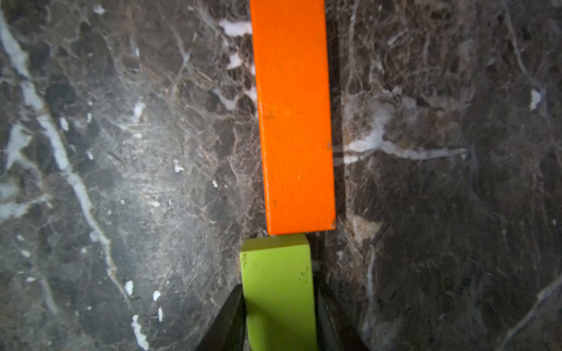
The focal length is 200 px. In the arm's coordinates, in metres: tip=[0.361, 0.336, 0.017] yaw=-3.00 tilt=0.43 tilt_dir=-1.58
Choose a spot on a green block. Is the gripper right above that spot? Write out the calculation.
Green block: pixel (276, 267)
Spot straight below the gripper: (279, 292)
Gap right in the picture ~ -0.003 m
Gap up in the picture ~ 0.018 m
Picture right, in the arm's axes = (cos(yaw), sin(yaw)) = (cos(-3.00), sin(-3.00)) = (-0.990, -0.141)
Picture up, in the arm's axes = (-sin(yaw), cos(yaw)) = (0.141, -0.990)
Move = gap right * picture right + gap up * picture up = -0.003 * (-0.990, -0.141) + 0.018 * (0.141, -0.990) = (0.006, -0.017) m
Goal = tip + move = (0.361, 0.336) + (0.006, -0.017) = (0.367, 0.319) m
Distance to move = sqrt(0.006**2 + (-0.017)**2) = 0.018 m
Lined up (within 0.02 m)? 0.018 < 0.02, so yes
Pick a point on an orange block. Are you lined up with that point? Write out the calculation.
Orange block: pixel (287, 22)
Spot straight below the gripper: (279, 292)
Gap right in the picture ~ 0.001 m
Gap up in the picture ~ 0.108 m
Picture right, in the arm's axes = (cos(yaw), sin(yaw)) = (cos(-3.00), sin(-3.00)) = (-0.990, -0.141)
Picture up, in the arm's axes = (-sin(yaw), cos(yaw)) = (0.141, -0.990)
Move = gap right * picture right + gap up * picture up = 0.001 * (-0.990, -0.141) + 0.108 * (0.141, -0.990) = (0.014, -0.107) m
Goal = tip + move = (0.361, 0.336) + (0.014, -0.107) = (0.375, 0.229) m
Distance to move = sqrt(0.014**2 + (-0.107)**2) = 0.108 m
Lined up (within 0.02 m)? 0.108 >= 0.02, so no
